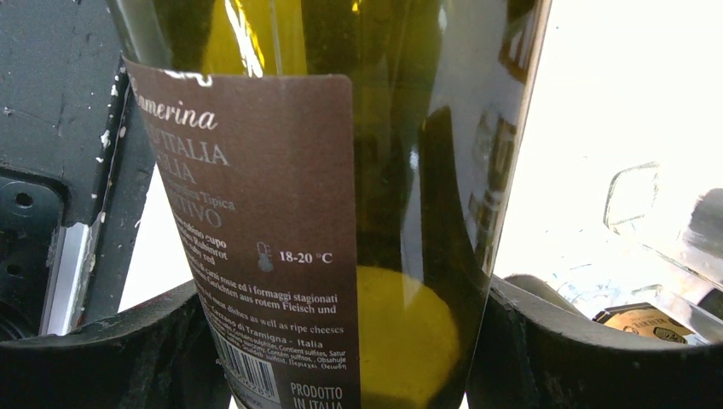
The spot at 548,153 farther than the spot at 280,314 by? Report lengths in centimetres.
19.4 cm
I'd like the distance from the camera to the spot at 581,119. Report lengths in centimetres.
25.2 cm
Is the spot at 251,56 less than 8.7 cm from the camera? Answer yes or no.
yes
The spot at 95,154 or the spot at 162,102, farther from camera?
the spot at 95,154
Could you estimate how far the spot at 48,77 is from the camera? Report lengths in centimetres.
16.2 cm
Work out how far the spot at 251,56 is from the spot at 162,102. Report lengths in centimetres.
1.7 cm
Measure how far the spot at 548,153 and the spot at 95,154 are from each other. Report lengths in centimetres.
27.3 cm
